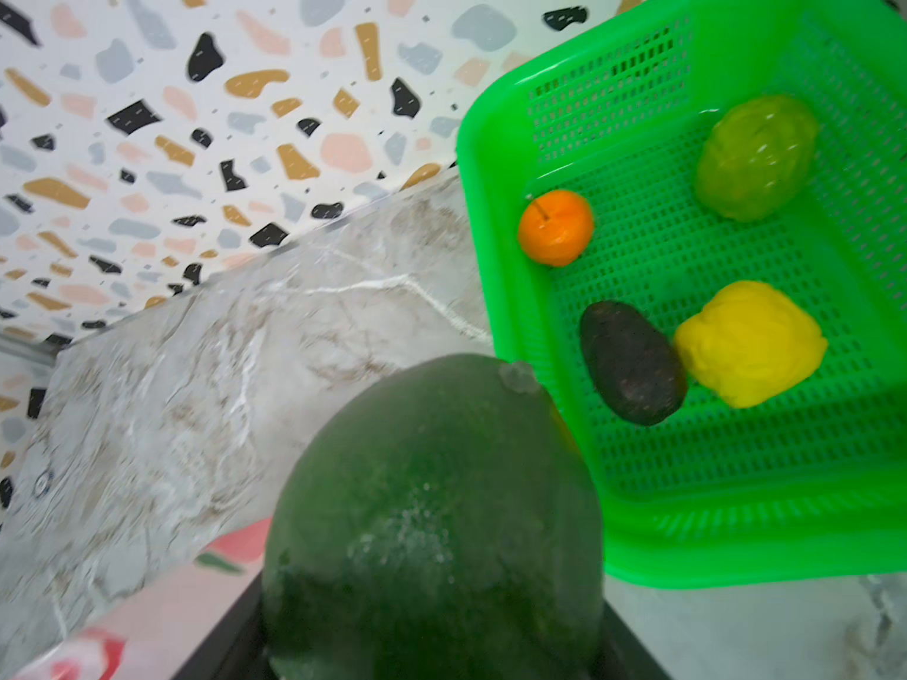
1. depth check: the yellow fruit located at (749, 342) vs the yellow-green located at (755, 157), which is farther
My answer is the yellow-green.
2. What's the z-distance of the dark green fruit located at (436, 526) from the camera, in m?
0.060 m, roughly.
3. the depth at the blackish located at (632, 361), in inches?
The blackish located at (632, 361) sits about 10.1 in away.
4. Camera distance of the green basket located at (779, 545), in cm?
Looks like 17.0 cm.
